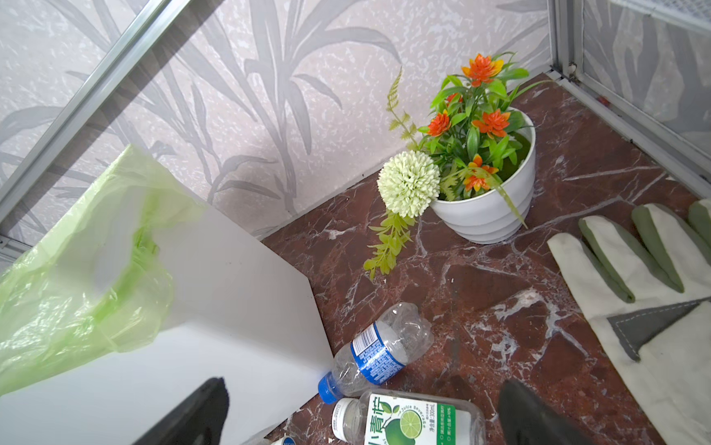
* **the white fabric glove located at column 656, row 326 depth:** 23 cm
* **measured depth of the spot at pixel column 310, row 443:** 35 cm
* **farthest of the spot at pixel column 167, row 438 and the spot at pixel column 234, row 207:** the spot at pixel column 234, row 207
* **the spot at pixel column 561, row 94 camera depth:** 42 cm
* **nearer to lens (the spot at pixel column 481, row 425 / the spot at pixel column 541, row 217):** the spot at pixel column 481, row 425
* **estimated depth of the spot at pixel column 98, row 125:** 52 cm
